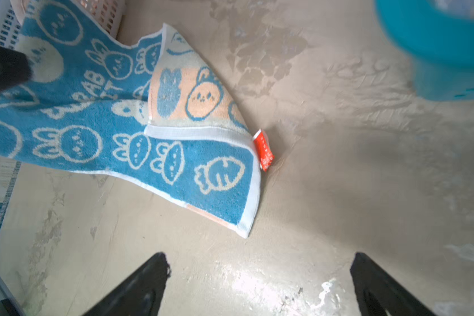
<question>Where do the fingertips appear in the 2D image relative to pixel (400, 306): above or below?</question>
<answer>above</answer>
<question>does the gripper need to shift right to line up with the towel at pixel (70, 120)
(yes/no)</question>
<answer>no</answer>
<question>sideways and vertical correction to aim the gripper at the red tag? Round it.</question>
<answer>0.00 m right; 0.02 m up</answer>
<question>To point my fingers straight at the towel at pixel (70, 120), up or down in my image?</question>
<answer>up</answer>
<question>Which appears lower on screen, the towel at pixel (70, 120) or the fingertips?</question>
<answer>the fingertips</answer>
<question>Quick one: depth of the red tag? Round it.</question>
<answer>0.18 m</answer>
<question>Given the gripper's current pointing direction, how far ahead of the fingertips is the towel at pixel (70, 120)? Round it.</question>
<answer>0.19 m</answer>
